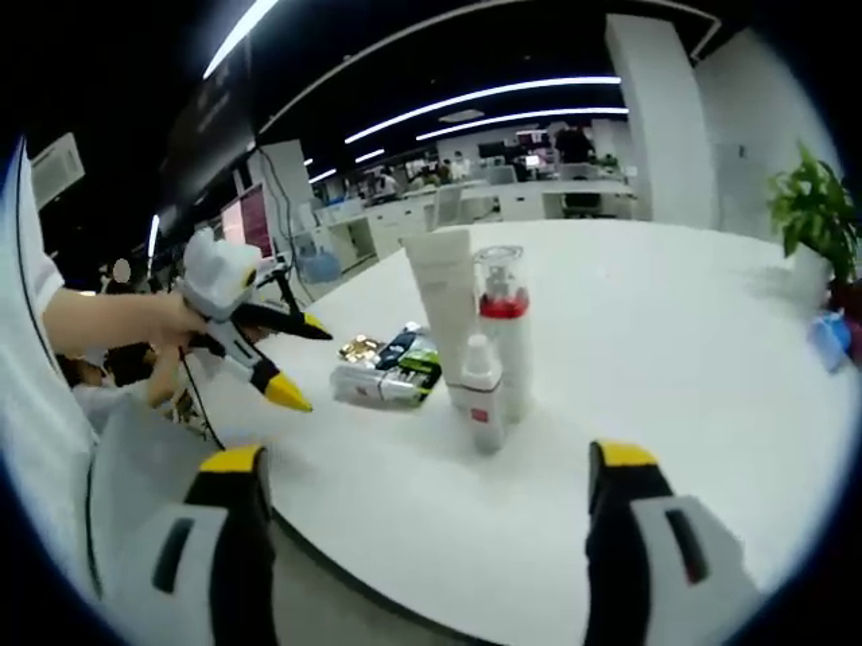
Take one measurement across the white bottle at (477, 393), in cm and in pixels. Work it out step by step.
Physical size: about 2.9 cm
Opposite edges: (464, 394), (502, 392)
Size in the image = sqrt((502 - 464)^2 + (394 - 392)^2) = 38 px
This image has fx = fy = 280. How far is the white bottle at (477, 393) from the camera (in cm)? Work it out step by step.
Distance from the camera = focal length * physical size / size in the image = 280 * 2.9 / 38 = 21.4 cm
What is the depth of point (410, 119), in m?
4.652
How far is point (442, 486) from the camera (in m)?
0.217
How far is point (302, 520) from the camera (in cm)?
19.9
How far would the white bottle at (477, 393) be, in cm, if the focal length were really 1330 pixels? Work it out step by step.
Distance from the camera = focal length * physical size / size in the image = 1330 * 2.9 / 38 = 101.5 cm
